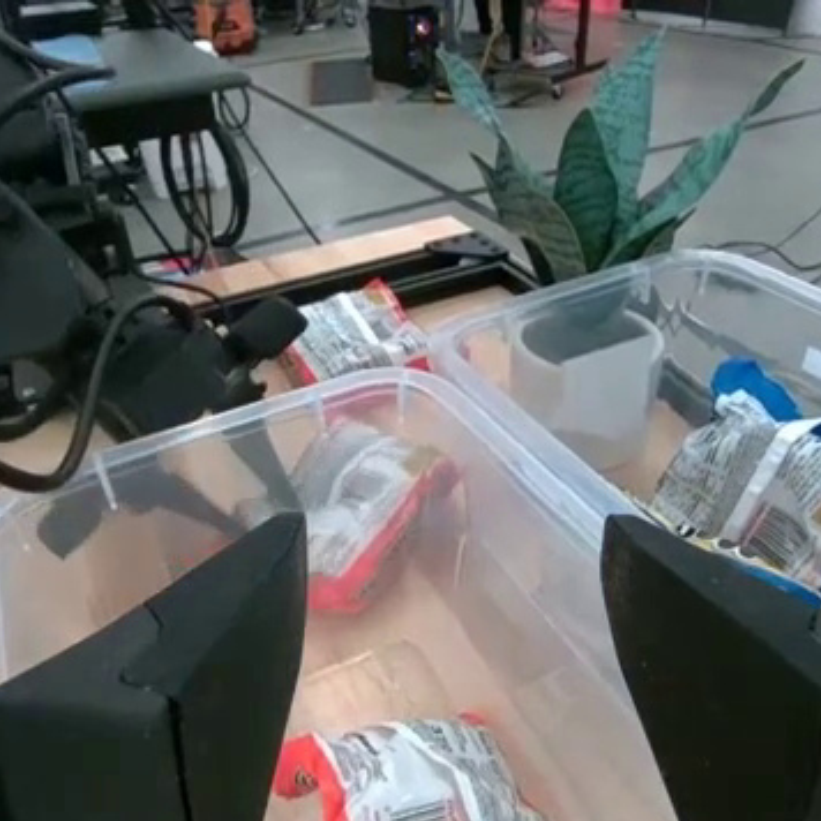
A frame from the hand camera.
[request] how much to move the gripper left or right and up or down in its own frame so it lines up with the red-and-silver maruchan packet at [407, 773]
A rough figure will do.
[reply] left by 6 mm, down by 97 mm
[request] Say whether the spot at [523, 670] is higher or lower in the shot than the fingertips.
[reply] lower
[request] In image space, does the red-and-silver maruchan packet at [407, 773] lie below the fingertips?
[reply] yes
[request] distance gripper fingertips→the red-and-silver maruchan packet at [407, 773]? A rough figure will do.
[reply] 110 mm
